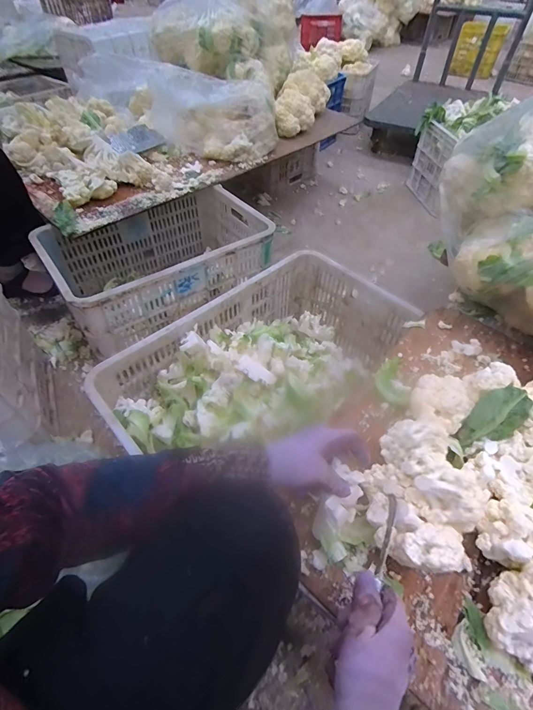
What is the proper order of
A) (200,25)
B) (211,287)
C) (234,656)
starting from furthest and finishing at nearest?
(200,25)
(211,287)
(234,656)

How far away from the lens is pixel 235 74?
1.400 meters

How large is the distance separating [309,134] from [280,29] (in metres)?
0.458

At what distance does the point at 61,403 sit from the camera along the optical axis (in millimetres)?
963

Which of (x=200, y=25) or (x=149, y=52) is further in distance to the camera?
(x=149, y=52)

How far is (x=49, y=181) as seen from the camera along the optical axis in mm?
1065

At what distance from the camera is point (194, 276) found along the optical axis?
89.9 centimetres

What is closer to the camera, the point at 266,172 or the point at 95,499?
the point at 95,499

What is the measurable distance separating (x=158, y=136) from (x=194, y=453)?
50.19 inches

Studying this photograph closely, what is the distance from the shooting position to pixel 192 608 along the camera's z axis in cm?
26.9

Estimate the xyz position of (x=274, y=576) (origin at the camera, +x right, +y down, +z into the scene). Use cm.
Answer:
(0.7, 17.7, 28.5)

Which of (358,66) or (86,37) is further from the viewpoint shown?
(358,66)

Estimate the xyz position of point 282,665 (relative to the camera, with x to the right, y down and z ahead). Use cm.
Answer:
(2.6, 52.1, 60.0)

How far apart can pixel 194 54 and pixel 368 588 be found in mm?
1794

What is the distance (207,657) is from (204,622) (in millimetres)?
23

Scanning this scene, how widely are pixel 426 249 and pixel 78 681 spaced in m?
1.559

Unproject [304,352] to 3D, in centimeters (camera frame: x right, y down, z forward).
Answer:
(9.7, -0.7, 92.2)

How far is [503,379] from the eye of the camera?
48.4cm

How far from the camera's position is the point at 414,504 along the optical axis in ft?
1.305

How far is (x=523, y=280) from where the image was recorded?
0.543m

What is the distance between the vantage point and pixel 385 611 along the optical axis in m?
0.326

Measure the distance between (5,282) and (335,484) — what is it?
1.202 m

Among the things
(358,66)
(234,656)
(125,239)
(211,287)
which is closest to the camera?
(234,656)
